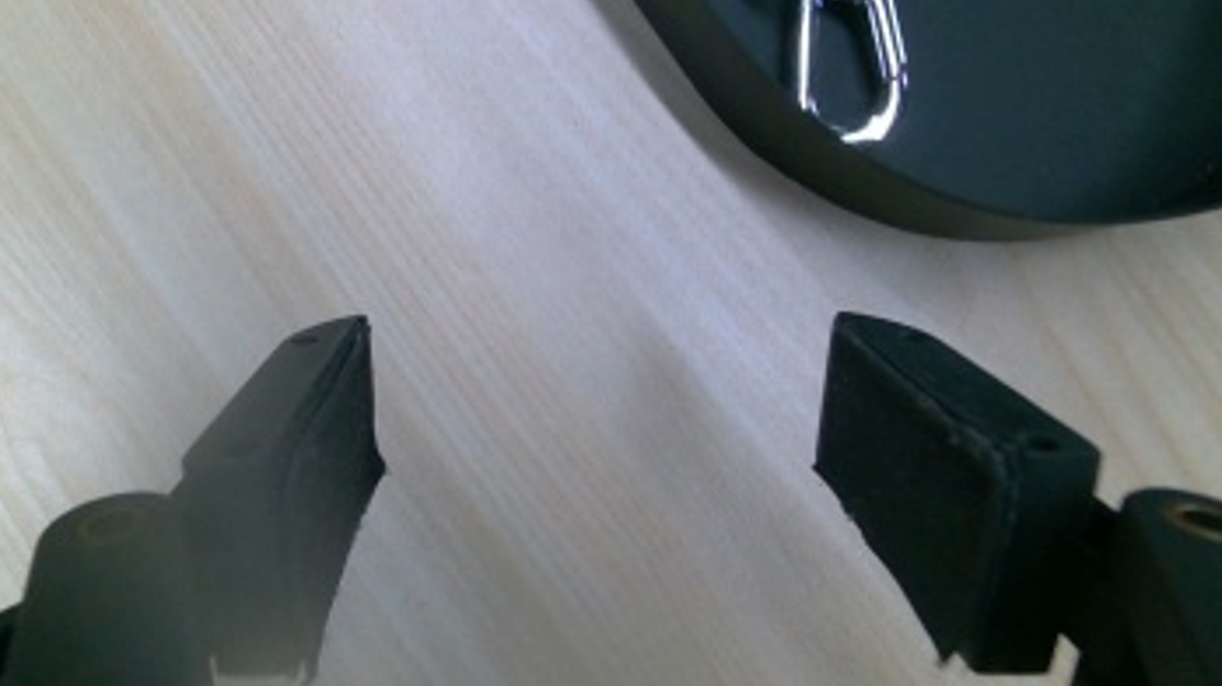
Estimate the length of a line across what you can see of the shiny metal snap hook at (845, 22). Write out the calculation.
Real size ~ 2.1 cm
Edges: (796, 22), (898, 22)
Size in the image = 898 - 796 = 102 px
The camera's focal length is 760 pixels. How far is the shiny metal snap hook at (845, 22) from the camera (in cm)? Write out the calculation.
Depth = focal length * real size / size in the image = 760 * 2.1 / 102 = 15.6 cm
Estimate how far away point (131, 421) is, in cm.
15.8
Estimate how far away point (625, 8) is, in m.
0.158
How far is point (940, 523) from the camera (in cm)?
7.7
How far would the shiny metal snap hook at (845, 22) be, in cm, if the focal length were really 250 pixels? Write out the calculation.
Depth = focal length * real size / size in the image = 250 * 2.1 / 102 = 5.1 cm
